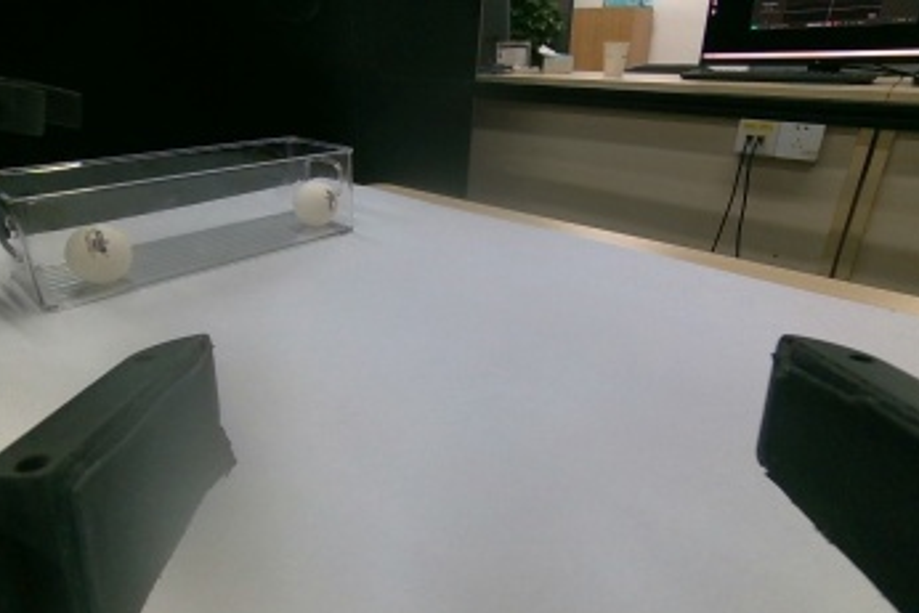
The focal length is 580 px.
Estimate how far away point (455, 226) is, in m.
0.524
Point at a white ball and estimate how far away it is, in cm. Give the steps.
Location: (96, 250)
Opposite edges: (98, 226), (98, 282)
Apparent span = 282 - 226 = 56 px
Actual span ~ 3.6 cm
Depth = focal length * actual span / apparent span = 580 * 3.6 / 56 = 37.3 cm
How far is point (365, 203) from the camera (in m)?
0.601
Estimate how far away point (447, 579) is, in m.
0.182
